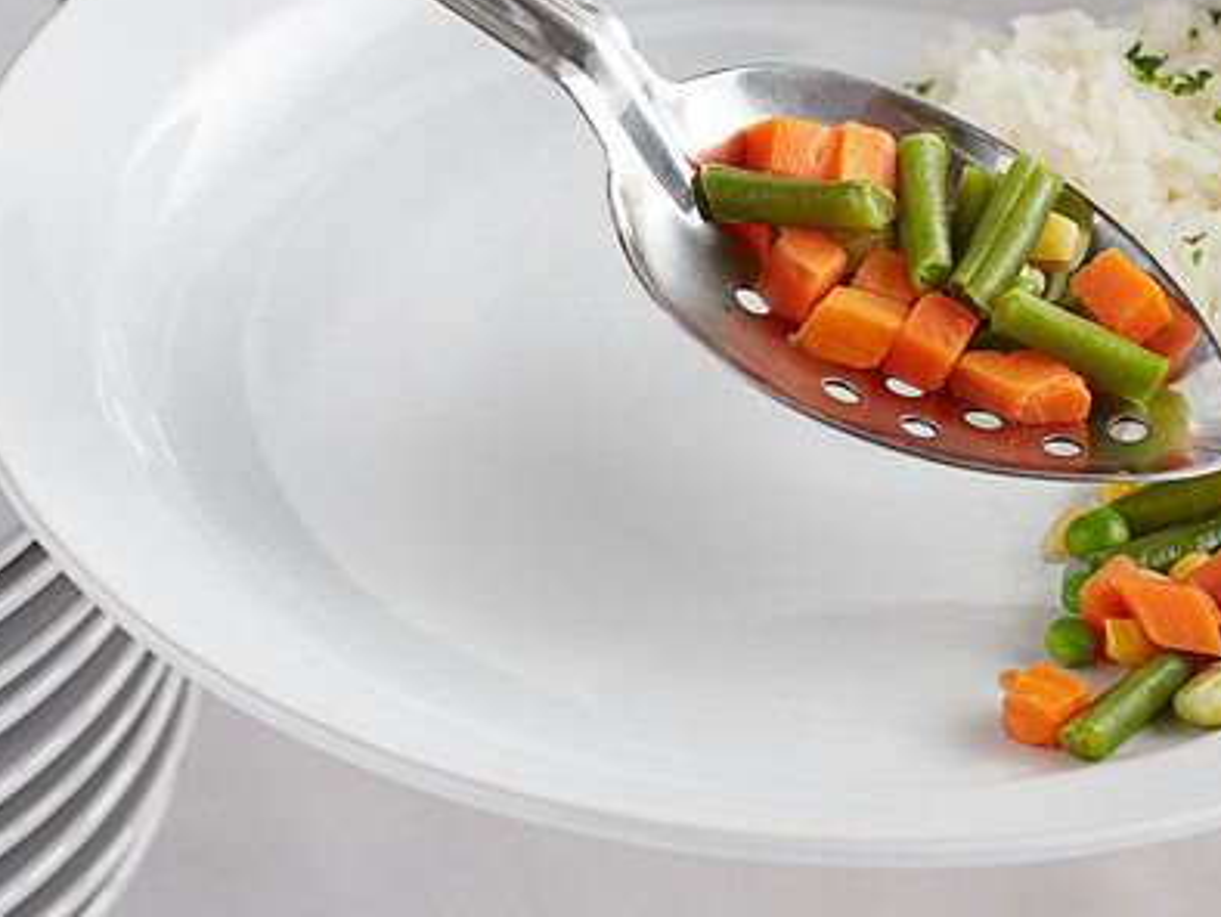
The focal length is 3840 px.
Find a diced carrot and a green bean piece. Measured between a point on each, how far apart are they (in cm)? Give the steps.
Diced carrot: pixel (1021, 388), depth: about 55.6 cm
Green bean piece: pixel (791, 199), depth: about 57.5 cm
Offset across the image: about 4.1 cm
Depth offset = 57.5 - 55.6 = 1.9 cm
Straight-line distance = sqrt(offset across the image^2 + depth offset^2) = sqrt(4.1^2 + 1.9^2) = 4.5 cm
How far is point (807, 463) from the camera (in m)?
0.564
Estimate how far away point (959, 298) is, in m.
0.568
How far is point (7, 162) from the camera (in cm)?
56.9
